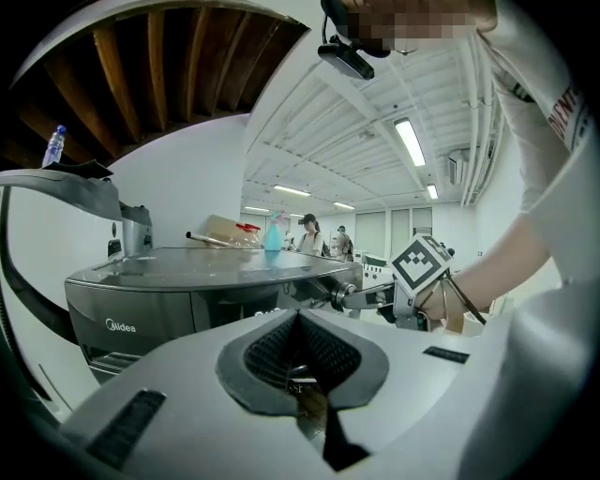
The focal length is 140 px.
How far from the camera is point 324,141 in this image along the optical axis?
7.035 feet

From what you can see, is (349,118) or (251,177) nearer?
(349,118)

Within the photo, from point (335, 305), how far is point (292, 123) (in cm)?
238.5

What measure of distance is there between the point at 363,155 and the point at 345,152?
14.66 inches

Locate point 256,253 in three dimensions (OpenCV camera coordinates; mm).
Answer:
(-154, 51, 517)

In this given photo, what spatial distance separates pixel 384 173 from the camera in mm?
2966

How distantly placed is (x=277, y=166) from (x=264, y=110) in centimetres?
184.3

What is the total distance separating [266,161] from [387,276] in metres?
3.597

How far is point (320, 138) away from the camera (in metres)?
2.084

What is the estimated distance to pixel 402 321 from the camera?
168mm

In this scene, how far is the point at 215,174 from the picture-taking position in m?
1.390

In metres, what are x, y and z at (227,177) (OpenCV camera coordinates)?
(-0.830, -0.738, 1.497)

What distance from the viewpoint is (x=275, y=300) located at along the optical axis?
0.658ft

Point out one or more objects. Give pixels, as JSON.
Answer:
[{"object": "washing machine", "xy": [158, 315]}]

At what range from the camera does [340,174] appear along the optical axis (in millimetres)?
3430

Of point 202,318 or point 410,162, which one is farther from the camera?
point 410,162

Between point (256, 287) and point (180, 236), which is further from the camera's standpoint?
point (180, 236)

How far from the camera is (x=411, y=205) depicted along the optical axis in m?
4.166
